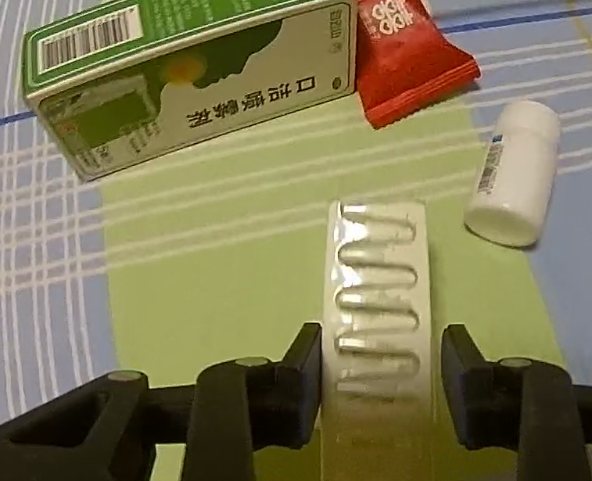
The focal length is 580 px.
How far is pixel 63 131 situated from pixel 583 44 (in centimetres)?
21.6

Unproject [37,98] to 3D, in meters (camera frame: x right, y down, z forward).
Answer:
(-0.085, -0.044, 0.172)

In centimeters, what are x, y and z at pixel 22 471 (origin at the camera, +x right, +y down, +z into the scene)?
(-3.7, 3.0, 6.7)

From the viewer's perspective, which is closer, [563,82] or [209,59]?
[209,59]

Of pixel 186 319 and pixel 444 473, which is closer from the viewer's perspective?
pixel 444 473

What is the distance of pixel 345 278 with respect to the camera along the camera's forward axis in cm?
14.0

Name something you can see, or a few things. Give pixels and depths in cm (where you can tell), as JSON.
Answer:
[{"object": "clear blister pack", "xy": [376, 292]}, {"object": "green medicine box", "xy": [190, 59], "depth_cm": 18.2}, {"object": "red sachet", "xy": [402, 43], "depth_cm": 20.9}, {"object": "white pill bottle", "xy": [516, 176], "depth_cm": 18.0}]

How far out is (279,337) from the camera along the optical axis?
7.63 inches

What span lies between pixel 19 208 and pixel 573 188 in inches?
8.55

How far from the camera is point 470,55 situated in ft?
0.691

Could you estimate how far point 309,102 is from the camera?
0.728 feet

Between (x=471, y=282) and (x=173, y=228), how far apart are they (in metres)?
0.107

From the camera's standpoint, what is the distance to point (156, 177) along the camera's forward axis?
0.713ft

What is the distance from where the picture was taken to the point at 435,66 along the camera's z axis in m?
0.212

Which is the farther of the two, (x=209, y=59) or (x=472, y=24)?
(x=472, y=24)

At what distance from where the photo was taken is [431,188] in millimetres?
208

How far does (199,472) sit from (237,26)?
14.2 cm

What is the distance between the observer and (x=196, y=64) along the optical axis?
184 mm
